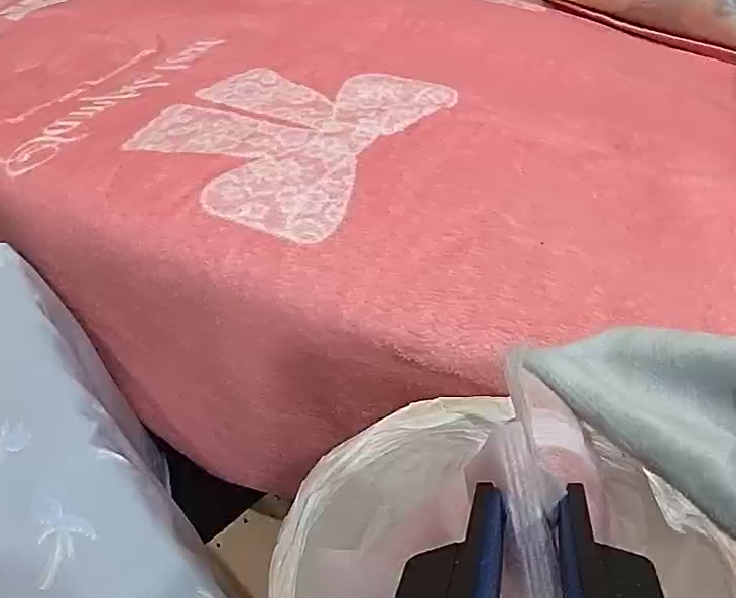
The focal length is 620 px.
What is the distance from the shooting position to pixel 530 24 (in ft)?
2.412

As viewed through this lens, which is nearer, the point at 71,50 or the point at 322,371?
the point at 322,371

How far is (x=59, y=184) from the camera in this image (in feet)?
1.466

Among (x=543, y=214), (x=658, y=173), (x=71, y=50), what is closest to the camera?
(x=543, y=214)

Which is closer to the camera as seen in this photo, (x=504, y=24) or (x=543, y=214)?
(x=543, y=214)

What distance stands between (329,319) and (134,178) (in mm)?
199

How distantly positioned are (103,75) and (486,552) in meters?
0.640

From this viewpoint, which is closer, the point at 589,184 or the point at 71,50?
the point at 589,184

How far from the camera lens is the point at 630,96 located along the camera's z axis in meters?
0.604

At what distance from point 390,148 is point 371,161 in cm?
2.6

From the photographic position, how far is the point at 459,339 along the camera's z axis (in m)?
0.355

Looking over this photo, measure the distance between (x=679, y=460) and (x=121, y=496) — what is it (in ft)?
0.961

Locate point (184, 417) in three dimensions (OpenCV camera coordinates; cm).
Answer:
(-15.7, 9.4, 49.8)

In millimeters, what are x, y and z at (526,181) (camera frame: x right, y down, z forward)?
(123, -95, 476)

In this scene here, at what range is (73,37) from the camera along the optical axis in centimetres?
66.3

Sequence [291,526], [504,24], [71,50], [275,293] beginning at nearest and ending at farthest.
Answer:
[291,526]
[275,293]
[71,50]
[504,24]

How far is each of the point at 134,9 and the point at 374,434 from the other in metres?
0.699

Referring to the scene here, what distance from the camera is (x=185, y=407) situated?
49.0 centimetres

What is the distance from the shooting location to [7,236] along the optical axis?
1.570 feet

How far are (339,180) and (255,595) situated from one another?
0.348m

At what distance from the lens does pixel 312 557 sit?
0.288 meters

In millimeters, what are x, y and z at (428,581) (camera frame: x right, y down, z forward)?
(8, 42, 86)

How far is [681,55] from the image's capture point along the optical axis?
72.2 centimetres
